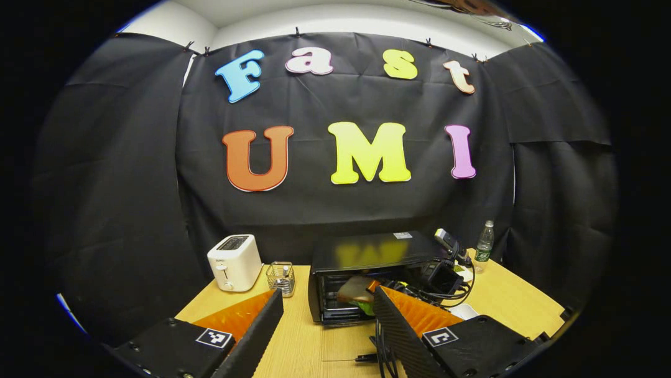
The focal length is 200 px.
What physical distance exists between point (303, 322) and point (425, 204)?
0.667m

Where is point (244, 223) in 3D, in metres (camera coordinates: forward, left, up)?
(0.722, 0.366, -0.150)

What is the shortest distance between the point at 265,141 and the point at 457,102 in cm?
94.3

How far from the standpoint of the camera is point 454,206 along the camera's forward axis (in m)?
0.785

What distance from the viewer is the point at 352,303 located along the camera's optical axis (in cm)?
40.2

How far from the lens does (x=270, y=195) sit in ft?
2.410

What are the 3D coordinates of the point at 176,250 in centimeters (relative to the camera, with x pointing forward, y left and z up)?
(61.8, 69.7, -28.3)

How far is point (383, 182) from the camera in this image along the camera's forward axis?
0.770 metres

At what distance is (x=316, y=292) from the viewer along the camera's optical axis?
1.168 feet

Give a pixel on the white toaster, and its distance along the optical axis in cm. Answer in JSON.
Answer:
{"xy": [234, 261], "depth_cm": 47.0}

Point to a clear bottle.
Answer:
[484, 243]

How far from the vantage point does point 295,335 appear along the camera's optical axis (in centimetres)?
32.6

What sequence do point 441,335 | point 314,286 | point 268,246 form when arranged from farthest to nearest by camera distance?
point 268,246 → point 314,286 → point 441,335

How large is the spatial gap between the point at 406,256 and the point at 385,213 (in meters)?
0.372

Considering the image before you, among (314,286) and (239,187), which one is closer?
(314,286)

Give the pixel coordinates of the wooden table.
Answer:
(301, 362)

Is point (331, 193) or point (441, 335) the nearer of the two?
point (441, 335)

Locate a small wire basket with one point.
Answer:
(282,278)

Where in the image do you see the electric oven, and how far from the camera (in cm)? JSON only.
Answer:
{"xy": [370, 269], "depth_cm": 35.2}

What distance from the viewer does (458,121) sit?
0.786m

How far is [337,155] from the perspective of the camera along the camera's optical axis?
30.12 inches

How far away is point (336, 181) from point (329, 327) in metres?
0.567
